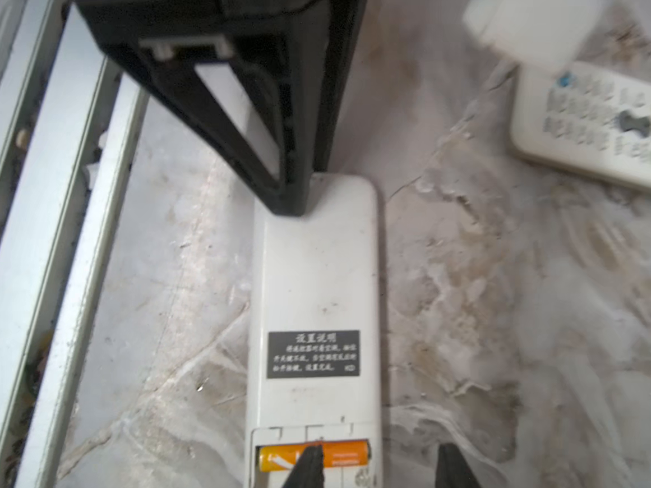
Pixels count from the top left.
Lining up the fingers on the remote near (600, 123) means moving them 108 mm to the right and 57 mm up.
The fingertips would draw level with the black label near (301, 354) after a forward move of 57 mm.
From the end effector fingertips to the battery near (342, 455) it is 62 mm.
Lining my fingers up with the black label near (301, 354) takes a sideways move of 30 mm to the left.
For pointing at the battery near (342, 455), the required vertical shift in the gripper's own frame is down.
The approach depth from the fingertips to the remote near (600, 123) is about 125 mm.
